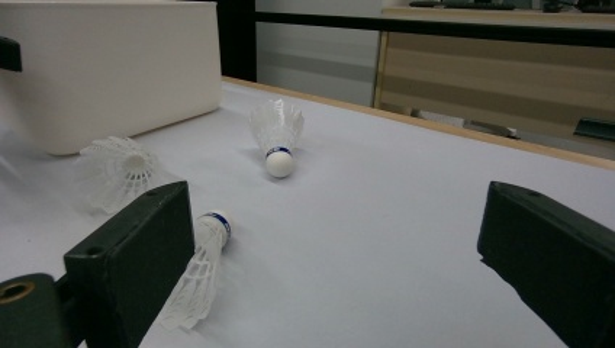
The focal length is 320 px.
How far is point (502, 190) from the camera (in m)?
0.083
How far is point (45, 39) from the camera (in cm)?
28.3
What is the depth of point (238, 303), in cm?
18.1
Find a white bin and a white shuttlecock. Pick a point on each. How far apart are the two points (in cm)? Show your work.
White bin: pixel (118, 77), depth ≈ 34.2 cm
White shuttlecock: pixel (276, 119), depth ≈ 32.0 cm
Gap across the image ≈ 18.3 cm
Depth gap = 34.2 − 32.0 = 2.2 cm
Distance = √(gap across the image² + depth gap²) = √(18.3² + 2.2²) = 18.4 cm
